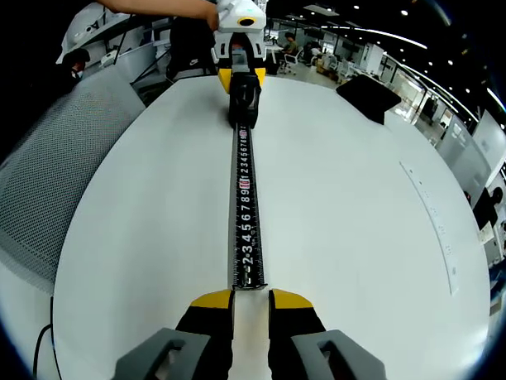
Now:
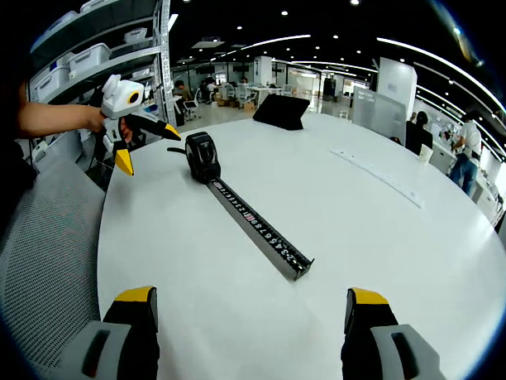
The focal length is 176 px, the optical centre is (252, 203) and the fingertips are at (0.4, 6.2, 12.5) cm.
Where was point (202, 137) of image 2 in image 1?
[248, 80]
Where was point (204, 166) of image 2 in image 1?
[240, 109]
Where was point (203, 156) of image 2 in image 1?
[239, 98]
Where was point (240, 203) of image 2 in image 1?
[248, 162]
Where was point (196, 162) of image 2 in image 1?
[233, 102]
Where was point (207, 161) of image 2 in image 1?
[243, 104]
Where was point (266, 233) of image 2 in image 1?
[246, 212]
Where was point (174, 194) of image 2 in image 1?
[200, 129]
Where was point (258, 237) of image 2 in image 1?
[235, 211]
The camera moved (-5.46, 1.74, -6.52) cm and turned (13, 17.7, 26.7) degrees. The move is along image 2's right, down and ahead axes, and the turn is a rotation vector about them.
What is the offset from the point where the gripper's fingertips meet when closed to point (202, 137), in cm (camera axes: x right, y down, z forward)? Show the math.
In image 1: (248, 80)
Lens distortion: too large to triangulate
Depth by eye ~ 29.2 cm
Right of the camera ~ -8.9 cm
Down from the camera ~ -11.8 cm
Offset = (right, down, depth) - fingertips = (-8.9, -11.8, 29.2) - (0.4, 6.2, 12.5) = (-9.3, -18.0, 16.7) cm
Would the fingertips close on that exact spot? no
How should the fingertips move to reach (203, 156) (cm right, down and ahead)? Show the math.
In image 1: (239, 98)
Lens distortion: noticeable, but triangulation still works here
Without the rotation = (239, 98) rotated by (-13, -17.7, -26.7) degrees = (148, 166)
Disparity in x = 148 - 203 = -55 px
Pixels from centre = 148 - 252 = -104 px
Depth = (focal length * move right - pixels from centre * move ahead) / disparity = (176 * (-5.46) - (-104) * (-6.52)) / (-55) = (-960.96 - 678.08) / (-55) = -1639.04 / (-55) = 29.8 cm
Right of the camera ~ -8.7 cm
Down from the camera ~ -8.3 cm
Offset = (right, down, depth) - fingertips = (-8.7, -8.3, 29.8) - (0.4, 6.2, 12.5) = (-9.1, -14.5, 17.3) cm
Would the fingertips close on that exact spot? no
